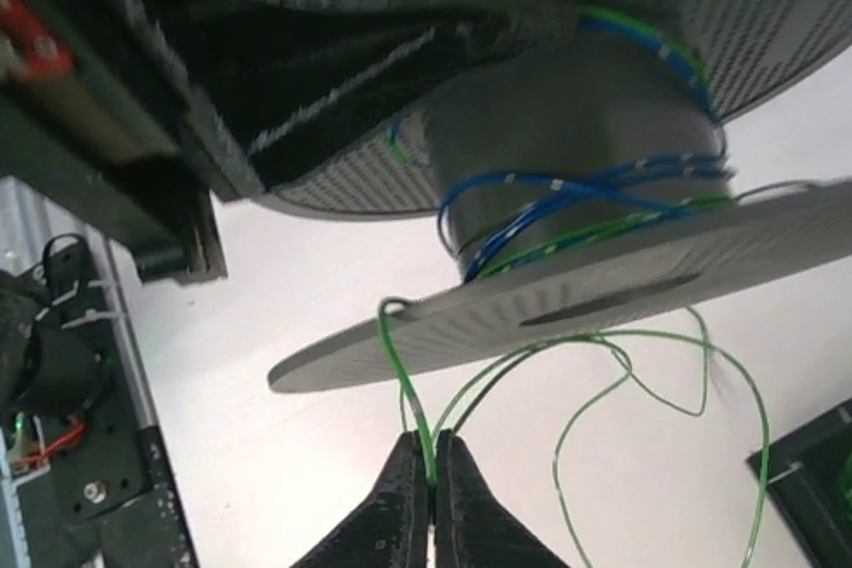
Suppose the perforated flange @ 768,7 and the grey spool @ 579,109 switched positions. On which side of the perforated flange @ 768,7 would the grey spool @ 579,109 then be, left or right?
right
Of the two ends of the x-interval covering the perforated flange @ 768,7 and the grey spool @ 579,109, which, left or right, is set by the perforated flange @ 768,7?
right
